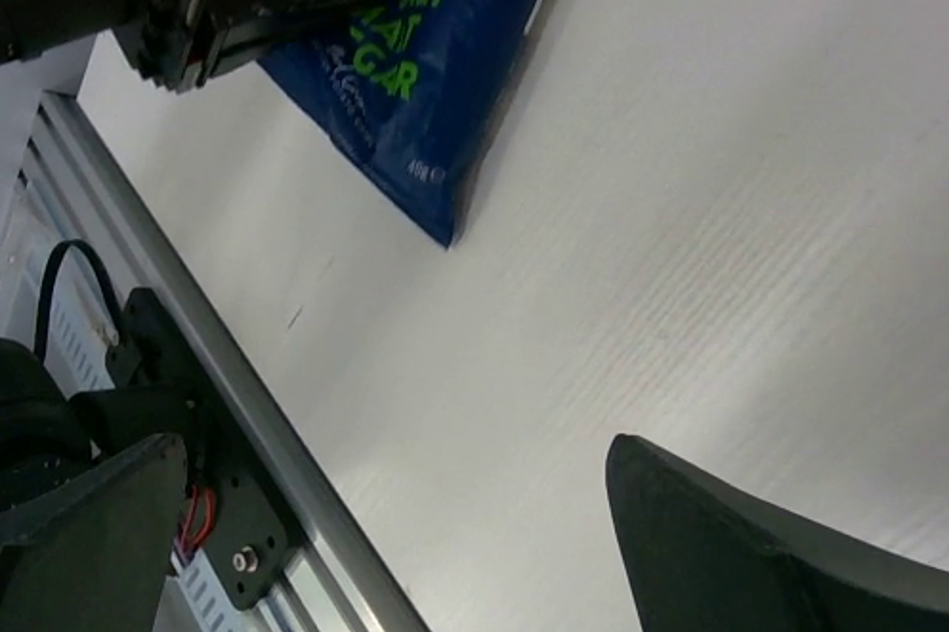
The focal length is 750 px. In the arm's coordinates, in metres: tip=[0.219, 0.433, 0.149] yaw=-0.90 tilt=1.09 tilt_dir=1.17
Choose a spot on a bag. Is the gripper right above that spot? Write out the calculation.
Bag: at (403, 84)
Where the gripper would land: (672, 419)
Offset right in the picture ≈ -0.084 m
Offset up in the picture ≈ 0.124 m
Picture right, in the arm's axes = (cos(yaw), sin(yaw)) = (cos(-0.90), sin(-0.90)) = (0.622, -0.783)
Picture up, in the arm's axes = (-sin(yaw), cos(yaw)) = (0.783, 0.622)
Move = offset right * picture right + offset up * picture up = -0.084 * (0.622, -0.783) + 0.124 * (0.783, 0.622) = (0.045, 0.143) m
Target = tip + move = (0.219, 0.433) + (0.045, 0.143) = (0.264, 0.576) m
Length of the move = sqrt(0.045^2 + 0.143^2) = 0.150 m
Lined up (within 0.02 m)? 0.150 >= 0.02, so no
